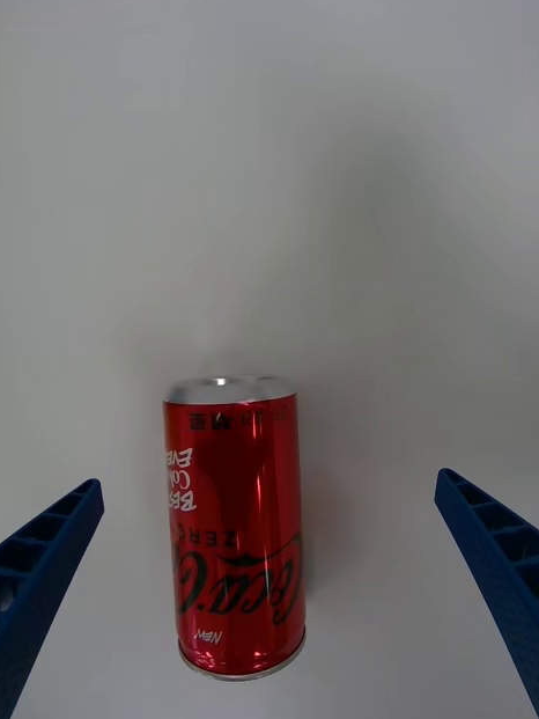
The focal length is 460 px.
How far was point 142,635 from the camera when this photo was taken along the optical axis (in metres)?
0.236

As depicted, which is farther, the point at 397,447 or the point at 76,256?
the point at 76,256

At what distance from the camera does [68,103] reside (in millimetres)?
238

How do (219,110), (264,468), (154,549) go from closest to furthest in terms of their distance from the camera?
(264,468), (219,110), (154,549)

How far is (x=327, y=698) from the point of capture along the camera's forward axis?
20.0cm

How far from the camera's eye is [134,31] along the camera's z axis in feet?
0.723

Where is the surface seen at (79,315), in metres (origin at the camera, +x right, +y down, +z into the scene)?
(-0.102, -0.023, 0.242)

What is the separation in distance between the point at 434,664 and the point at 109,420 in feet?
0.604

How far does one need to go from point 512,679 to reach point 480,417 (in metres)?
0.100

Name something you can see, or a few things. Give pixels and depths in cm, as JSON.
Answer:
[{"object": "can", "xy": [237, 529], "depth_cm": 15.8}]

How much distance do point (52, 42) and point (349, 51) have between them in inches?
6.52

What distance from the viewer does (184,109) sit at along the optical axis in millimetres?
212

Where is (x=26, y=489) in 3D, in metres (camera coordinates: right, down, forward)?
(-0.142, 0.076, 0.263)

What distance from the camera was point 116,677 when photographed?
0.245 m

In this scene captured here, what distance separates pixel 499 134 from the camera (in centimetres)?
16.4

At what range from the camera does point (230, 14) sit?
20.1 centimetres

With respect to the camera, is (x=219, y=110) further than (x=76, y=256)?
No

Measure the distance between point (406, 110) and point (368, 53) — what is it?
0.029 metres
